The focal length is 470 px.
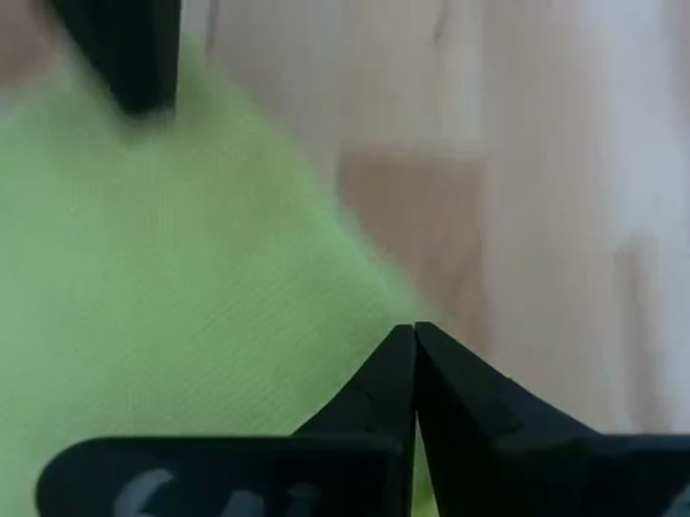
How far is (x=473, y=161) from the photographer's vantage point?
0.486 ft

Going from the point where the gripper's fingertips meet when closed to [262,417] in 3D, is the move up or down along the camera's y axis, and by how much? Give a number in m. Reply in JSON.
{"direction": "down", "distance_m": 0.021}

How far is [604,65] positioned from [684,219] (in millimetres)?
61

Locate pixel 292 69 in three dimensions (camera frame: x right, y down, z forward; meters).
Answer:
(-0.017, -0.061, 0.151)

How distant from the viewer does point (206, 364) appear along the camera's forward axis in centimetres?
12.3

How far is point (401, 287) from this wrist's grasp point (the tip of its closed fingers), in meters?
0.03

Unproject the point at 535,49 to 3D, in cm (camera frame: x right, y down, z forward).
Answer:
(6.7, -7.4, 16.1)

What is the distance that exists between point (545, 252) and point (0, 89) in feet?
0.56

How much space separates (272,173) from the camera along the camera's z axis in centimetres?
13.7

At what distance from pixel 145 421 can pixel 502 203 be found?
0.391ft

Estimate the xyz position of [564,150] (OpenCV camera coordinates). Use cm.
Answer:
(7.3, -3.6, 15.2)

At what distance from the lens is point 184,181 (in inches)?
5.29

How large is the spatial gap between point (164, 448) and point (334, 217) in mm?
106

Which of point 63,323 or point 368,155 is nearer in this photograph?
point 63,323

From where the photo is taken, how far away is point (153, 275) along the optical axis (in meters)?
0.13

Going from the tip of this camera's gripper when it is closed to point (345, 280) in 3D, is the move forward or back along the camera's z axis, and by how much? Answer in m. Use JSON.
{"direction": "forward", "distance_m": 0.023}

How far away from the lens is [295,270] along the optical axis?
131 mm

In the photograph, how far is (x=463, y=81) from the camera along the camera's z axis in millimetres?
155

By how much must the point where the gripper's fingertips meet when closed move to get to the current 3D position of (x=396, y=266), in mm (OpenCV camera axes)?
(0, -18, 29)

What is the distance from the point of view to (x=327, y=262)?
132mm

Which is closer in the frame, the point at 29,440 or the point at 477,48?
the point at 29,440

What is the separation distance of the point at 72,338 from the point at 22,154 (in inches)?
2.13

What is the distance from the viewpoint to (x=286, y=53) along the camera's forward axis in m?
0.15

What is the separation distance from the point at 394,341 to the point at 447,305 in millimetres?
48
